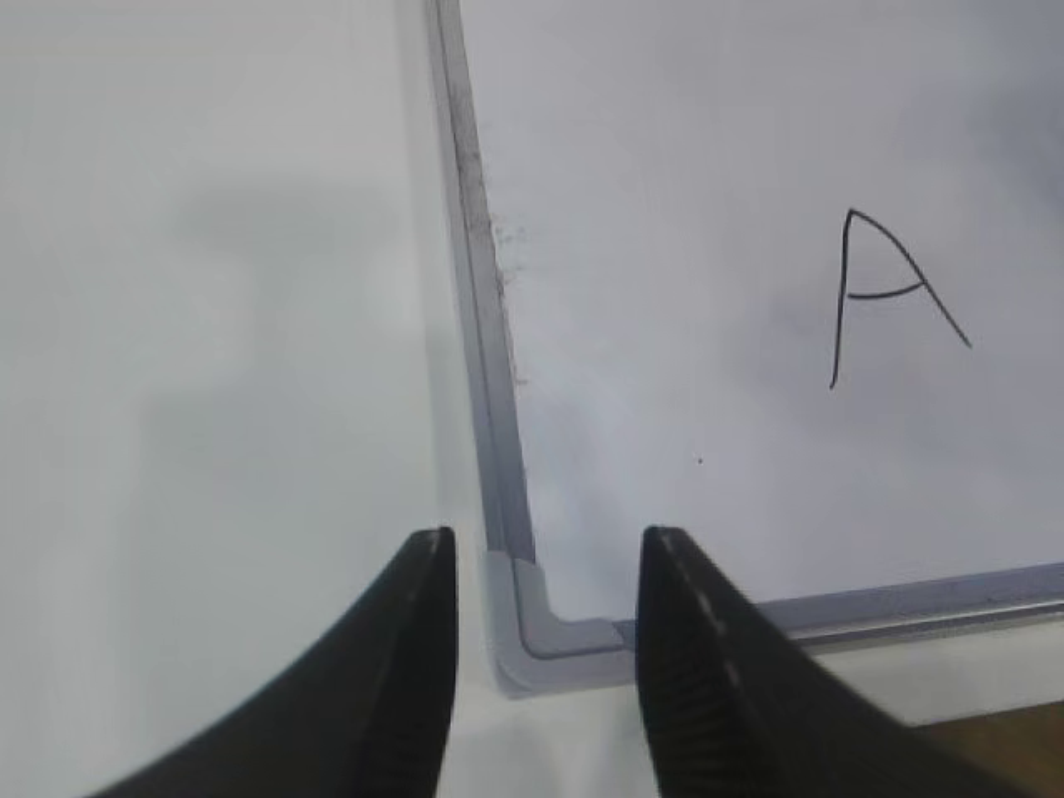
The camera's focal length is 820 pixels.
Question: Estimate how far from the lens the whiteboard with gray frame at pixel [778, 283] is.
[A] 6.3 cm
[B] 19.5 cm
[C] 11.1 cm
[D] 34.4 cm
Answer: [D] 34.4 cm

